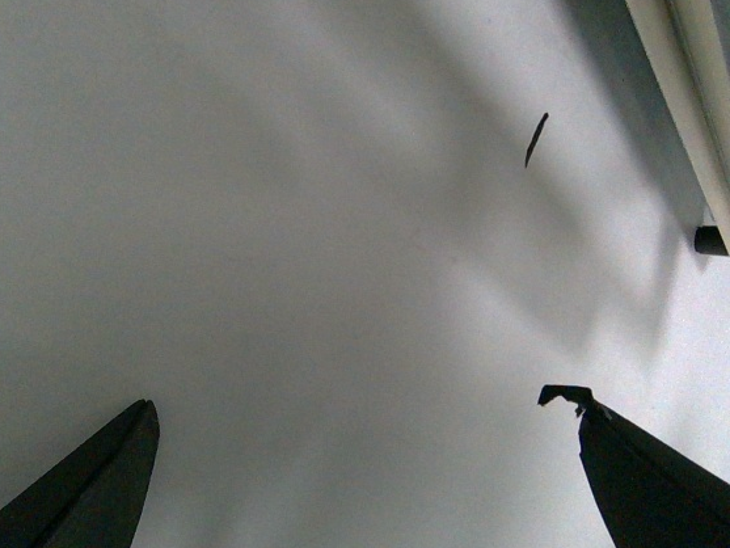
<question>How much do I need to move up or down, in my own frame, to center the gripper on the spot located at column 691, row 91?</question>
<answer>up by 4.2 centimetres</answer>
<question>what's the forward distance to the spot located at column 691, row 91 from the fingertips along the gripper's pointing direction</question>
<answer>about 10.2 centimetres</answer>
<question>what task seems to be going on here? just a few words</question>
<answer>no clear task, gripper's holding nothing</answer>
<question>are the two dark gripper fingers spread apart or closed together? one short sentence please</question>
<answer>the gripper fingers are spread apart.</answer>
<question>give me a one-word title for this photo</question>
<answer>emptiness</answer>
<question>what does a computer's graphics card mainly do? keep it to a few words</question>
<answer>renders images for the display</answer>
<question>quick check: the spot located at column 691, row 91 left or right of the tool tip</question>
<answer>right</answer>
